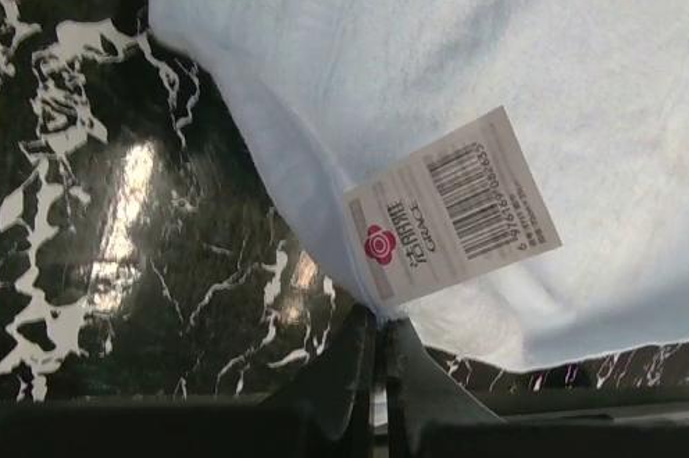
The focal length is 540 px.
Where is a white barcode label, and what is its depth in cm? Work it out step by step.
Location: (453, 213)
Opposite edges: (356, 251), (531, 176)
Size in pixels = sqrt((531 - 356)**2 + (251 - 176)**2) = 190 px
Real size ~ 5.4 cm
Distance from the camera = focal length * real size / size in pixels = 540 * 5.4 / 190 = 15.3 cm
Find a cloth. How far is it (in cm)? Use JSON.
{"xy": [354, 32], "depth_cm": 23.8}
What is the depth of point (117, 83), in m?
0.198
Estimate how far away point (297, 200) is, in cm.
17.4
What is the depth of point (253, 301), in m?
0.270
